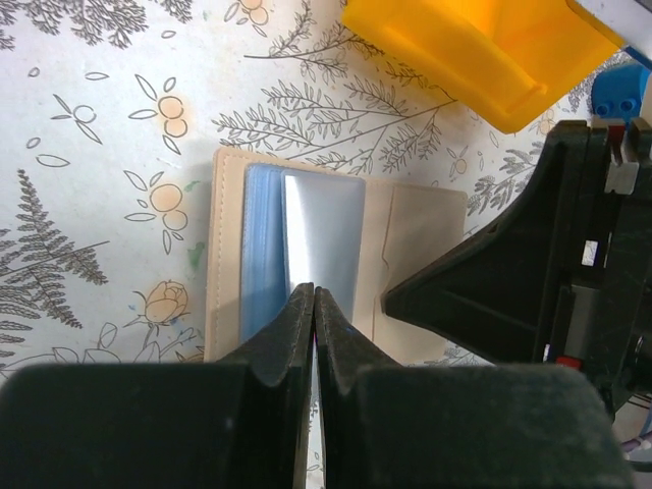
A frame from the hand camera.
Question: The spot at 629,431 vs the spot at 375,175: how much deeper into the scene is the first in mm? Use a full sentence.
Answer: Subtracting the depth of the spot at 375,175 from that of the spot at 629,431 gives 183 mm.

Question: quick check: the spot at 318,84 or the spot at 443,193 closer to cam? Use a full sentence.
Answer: Out of the spot at 318,84 and the spot at 443,193, closest to the camera is the spot at 318,84.

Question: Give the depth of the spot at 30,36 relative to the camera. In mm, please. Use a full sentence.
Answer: The spot at 30,36 is at a depth of 137 mm.

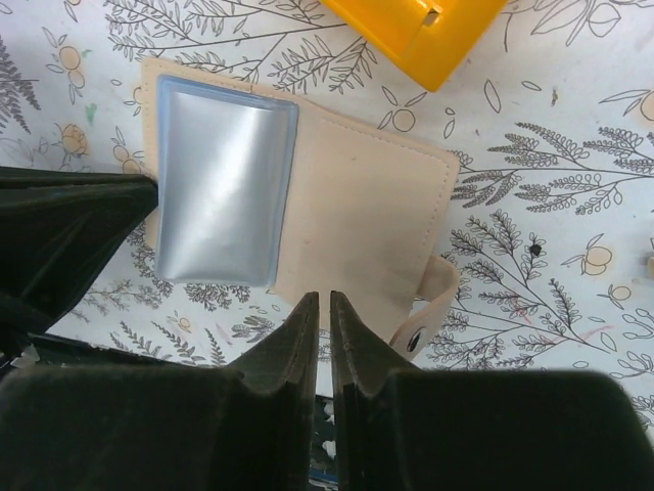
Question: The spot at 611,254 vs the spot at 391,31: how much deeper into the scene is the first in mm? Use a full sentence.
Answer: Subtracting the depth of the spot at 391,31 from that of the spot at 611,254 gives 42 mm.

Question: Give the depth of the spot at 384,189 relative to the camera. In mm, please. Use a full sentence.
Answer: The spot at 384,189 is at a depth of 177 mm.

